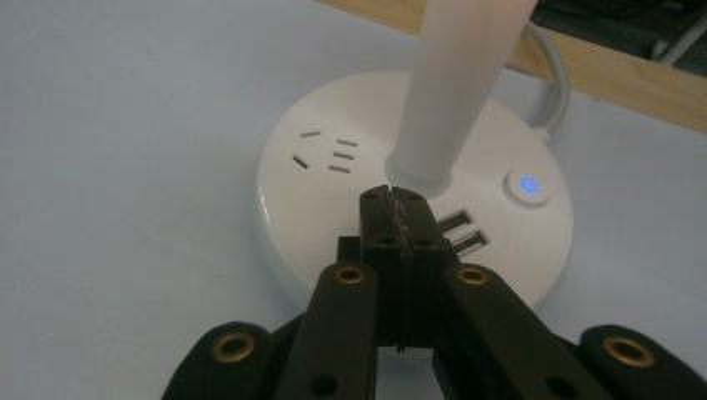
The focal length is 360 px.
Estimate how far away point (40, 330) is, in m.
0.120
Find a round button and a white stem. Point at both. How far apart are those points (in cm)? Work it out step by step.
Round button: pixel (527, 184), depth ≈ 13.1 cm
White stem: pixel (457, 82), depth ≈ 8.7 cm
Difference across the image ≈ 4.4 cm
Depth difference = 13.1 − 8.7 = 4.4 cm
Distance = √(difference across the image² + depth difference²) = √(4.4² + 4.4²) = 6.2 cm
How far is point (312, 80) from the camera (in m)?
0.198
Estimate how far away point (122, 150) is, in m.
0.162
